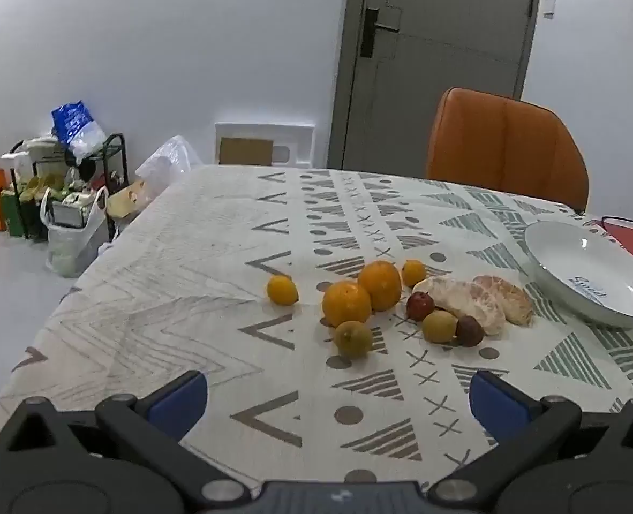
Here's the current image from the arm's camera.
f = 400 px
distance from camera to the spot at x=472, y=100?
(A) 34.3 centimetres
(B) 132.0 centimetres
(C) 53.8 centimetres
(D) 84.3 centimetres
D

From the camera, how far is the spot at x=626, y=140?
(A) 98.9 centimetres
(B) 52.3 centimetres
A

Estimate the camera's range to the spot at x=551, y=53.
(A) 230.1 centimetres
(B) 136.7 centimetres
B

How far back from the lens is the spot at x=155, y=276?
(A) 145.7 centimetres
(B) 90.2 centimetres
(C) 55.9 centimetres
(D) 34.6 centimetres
D

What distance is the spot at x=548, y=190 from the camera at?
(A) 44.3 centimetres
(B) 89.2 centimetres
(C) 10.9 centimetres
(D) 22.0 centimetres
B

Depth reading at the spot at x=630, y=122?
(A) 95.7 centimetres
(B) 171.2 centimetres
A

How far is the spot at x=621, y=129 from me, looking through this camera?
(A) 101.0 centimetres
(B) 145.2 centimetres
A

